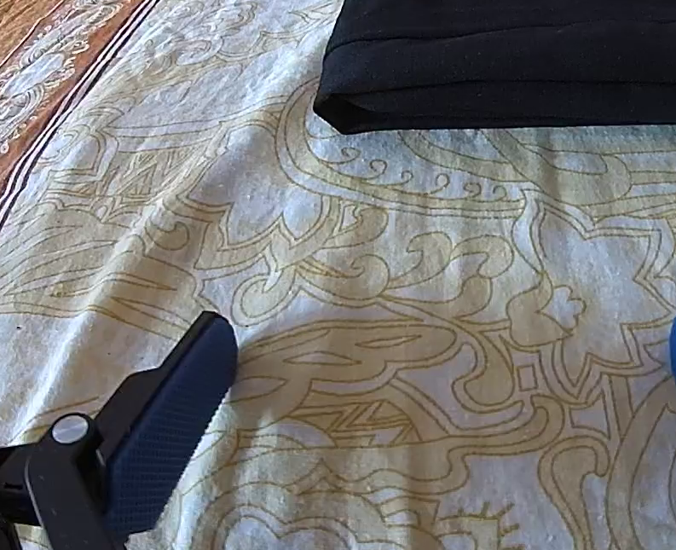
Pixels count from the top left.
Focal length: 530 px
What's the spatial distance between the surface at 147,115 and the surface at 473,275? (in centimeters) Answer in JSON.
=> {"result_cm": 13.8}
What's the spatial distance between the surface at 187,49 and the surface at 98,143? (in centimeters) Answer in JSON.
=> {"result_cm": 6.6}
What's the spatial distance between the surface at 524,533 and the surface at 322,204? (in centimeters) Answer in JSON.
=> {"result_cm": 9.8}
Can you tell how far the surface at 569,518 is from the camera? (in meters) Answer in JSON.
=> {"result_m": 0.088}
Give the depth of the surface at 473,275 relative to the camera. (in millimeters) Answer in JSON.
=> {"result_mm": 124}
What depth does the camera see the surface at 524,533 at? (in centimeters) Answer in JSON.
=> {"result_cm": 8.8}
